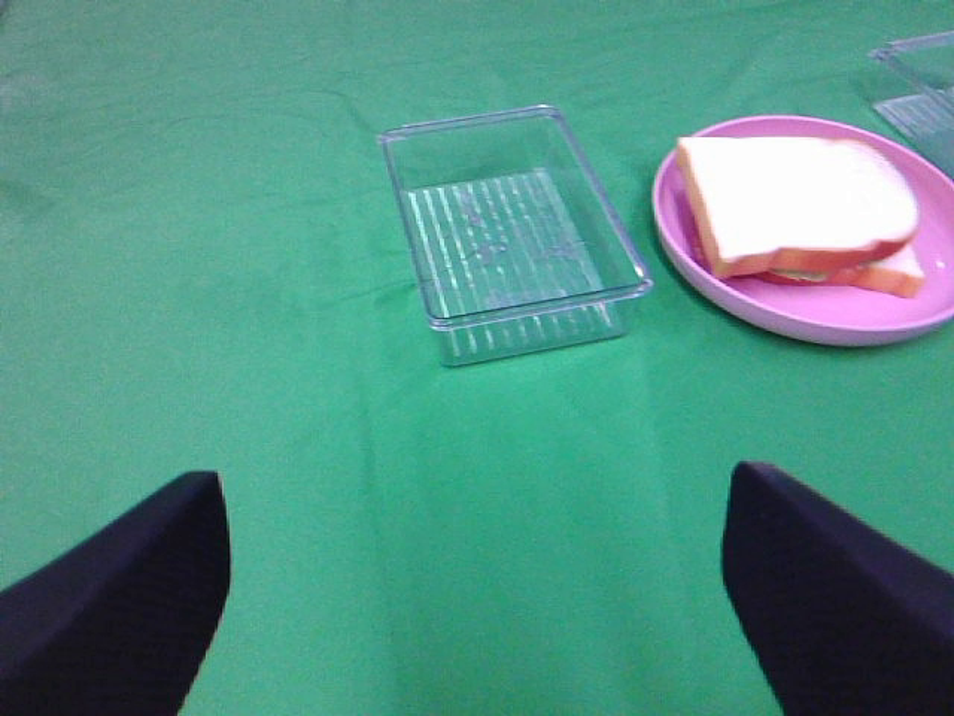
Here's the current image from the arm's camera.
1. Is the plate located at (820, 313) positioned to the left or right of the gripper in this frame?
right
2. What's the depth to the plate located at (820, 313)? In inches, please. Leave out the unit.
18.3
